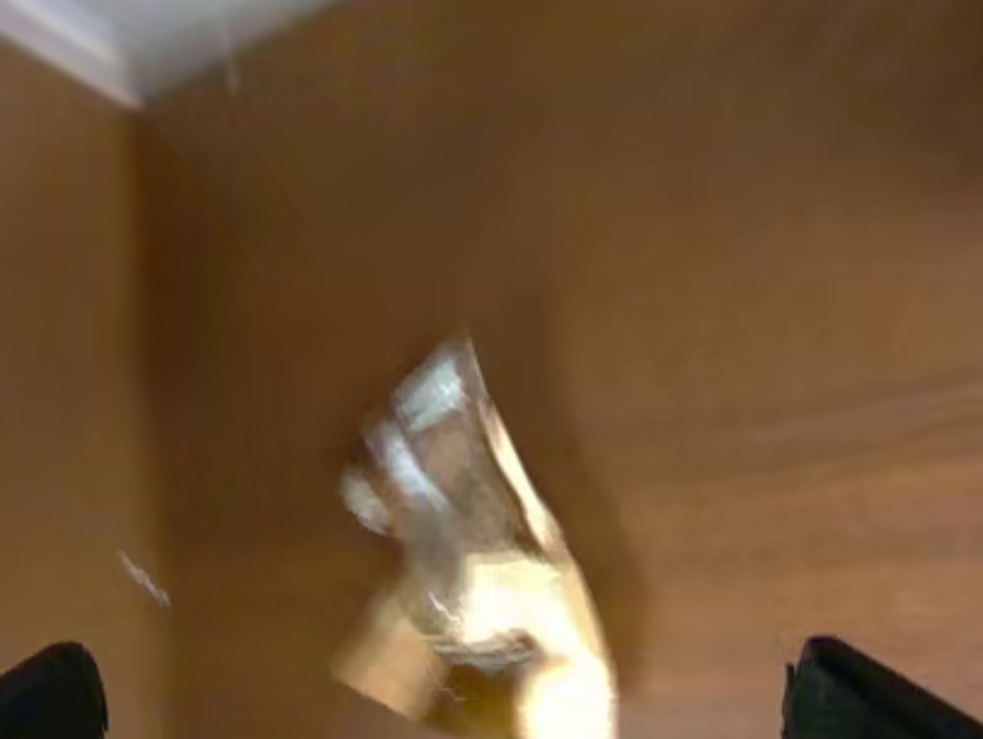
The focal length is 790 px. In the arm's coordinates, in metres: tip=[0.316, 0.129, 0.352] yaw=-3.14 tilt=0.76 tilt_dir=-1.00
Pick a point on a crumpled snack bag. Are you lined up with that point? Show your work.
Crumpled snack bag: pixel (478, 585)
Going straight down, the gripper lands at: (776, 574)
Gap right in the image ~ -0.153 m
Gap up in the image ~ -0.009 m
Image right, in the arm's axes = (cos(yaw), sin(yaw)) = (cos(-3.14), sin(-3.14)) = (-1.000, -0.002)
Image up, in the arm's axes = (-sin(yaw), cos(yaw)) = (0.002, -1.000)
Move = gap right * image right + gap up * image up = -0.153 * (-1.000, -0.002) + (-0.009) * (0.002, -1.000) = (0.153, 0.009) m
Target = tip + move = (0.316, 0.129) + (0.153, 0.009) = (0.469, 0.138) m
Distance to move = sqrt(0.153**2 + 0.009**2) = 0.153 m
Lined up (within 0.02 m)? 0.153 >= 0.02, so no
